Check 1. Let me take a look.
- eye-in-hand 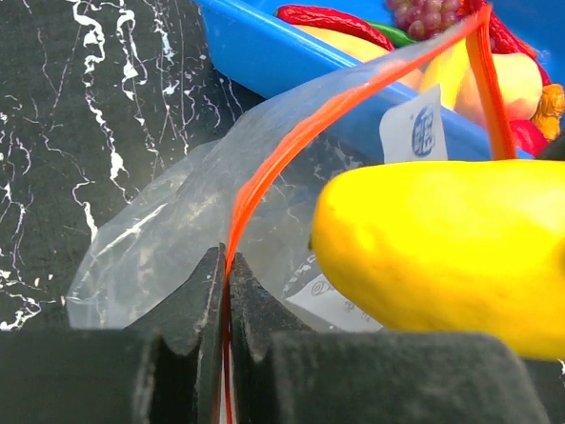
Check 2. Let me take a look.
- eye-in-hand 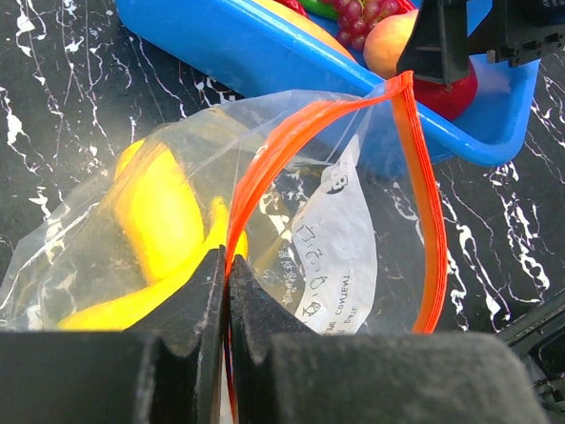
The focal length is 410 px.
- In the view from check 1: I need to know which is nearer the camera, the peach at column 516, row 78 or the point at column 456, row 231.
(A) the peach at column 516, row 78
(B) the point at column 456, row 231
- (B)
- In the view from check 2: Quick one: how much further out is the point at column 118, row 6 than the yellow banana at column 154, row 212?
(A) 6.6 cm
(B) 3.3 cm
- (A)
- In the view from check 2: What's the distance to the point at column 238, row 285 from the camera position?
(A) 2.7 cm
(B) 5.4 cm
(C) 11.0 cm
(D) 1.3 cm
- (C)
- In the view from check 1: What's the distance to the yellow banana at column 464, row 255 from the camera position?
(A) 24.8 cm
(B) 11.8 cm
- (B)
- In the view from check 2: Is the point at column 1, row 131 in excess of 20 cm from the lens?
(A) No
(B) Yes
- (B)
